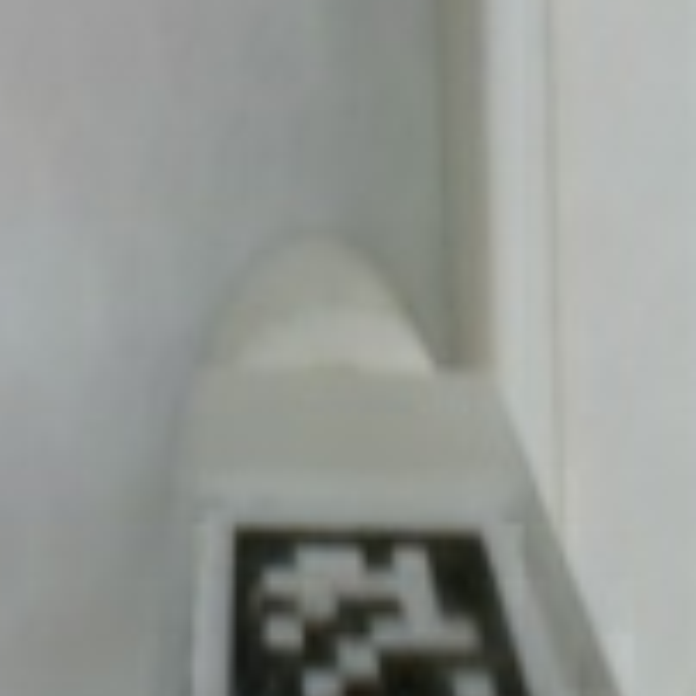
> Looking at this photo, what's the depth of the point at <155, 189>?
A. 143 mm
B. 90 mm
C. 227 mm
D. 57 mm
A. 143 mm
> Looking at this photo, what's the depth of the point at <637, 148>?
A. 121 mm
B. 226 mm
A. 121 mm
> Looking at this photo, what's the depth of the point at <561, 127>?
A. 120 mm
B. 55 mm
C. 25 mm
A. 120 mm
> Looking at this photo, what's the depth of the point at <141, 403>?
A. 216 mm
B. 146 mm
B. 146 mm
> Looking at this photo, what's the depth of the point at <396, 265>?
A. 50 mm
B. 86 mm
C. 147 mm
C. 147 mm
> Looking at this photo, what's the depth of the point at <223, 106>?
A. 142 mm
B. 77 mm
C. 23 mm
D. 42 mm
A. 142 mm
